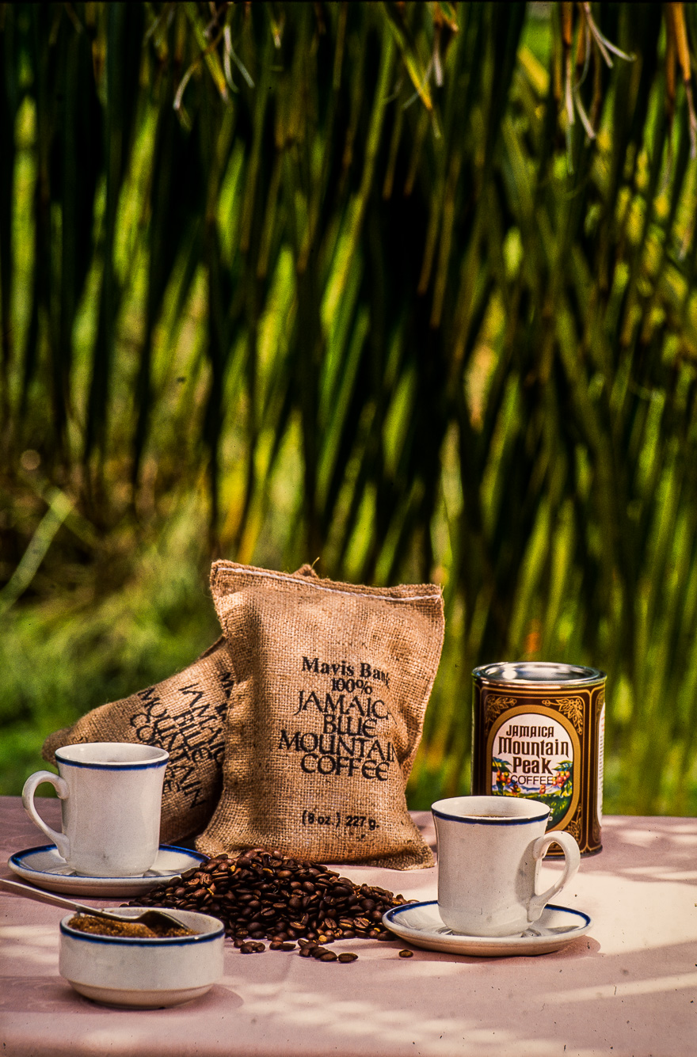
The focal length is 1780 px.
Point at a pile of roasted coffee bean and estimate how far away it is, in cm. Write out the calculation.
Position in the image: (278, 903)
Edges: (135, 901), (401, 905)
Size in pixels = sqrt((401 - 135)^2 + (905 - 901)^2) = 266 px
True size: about 19.4 cm
Distance = focal length * true size / size in pixels = 1780 * 19.4 / 266 = 129.8 cm
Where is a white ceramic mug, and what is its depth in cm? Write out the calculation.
Position in the image: (495, 863)
Edges: (486, 934), (501, 797)
Size in pixels = sqrt((501 - 486)^2 + (934 - 797)^2) = 138 px
True size: about 9.7 cm
Distance = focal length * true size / size in pixels = 1780 * 9.7 / 138 = 125.1 cm
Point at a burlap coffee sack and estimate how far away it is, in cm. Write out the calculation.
Position in the image: (324, 716)
Edges: (321, 860), (325, 580)
Size in pixels = sqrt((325 - 321)^2 + (860 - 580)^2) = 280 px
True size: about 22.9 cm
Distance = focal length * true size / size in pixels = 1780 * 22.9 / 280 = 145.6 cm
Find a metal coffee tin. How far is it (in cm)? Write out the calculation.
Position in the image: (542, 741)
Edges: (510, 663), (590, 853)
Size in pixels = sqrt((590 - 510)^2 + (853 - 663)^2) = 206 px
True size: about 16.7 cm
Distance = focal length * true size / size in pixels = 1780 * 16.7 / 206 = 144.3 cm
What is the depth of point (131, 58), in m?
1.829
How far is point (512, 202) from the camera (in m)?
1.940
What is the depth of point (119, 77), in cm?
179.4
